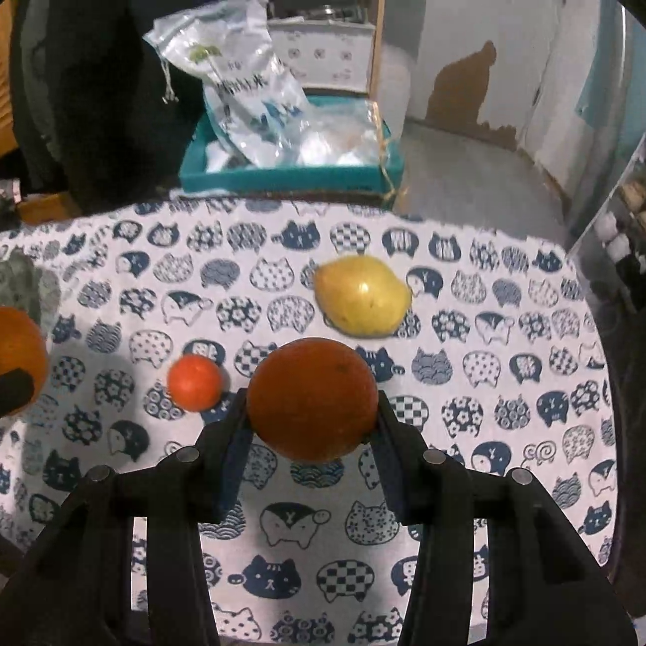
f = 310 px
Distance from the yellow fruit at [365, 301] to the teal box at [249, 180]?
About 296 mm, straight-line.
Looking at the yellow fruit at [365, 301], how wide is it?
It measures about 76 mm.
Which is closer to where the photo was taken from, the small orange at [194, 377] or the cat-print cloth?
It's the small orange.
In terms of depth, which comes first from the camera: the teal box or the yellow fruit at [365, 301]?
It looks like the yellow fruit is nearer.
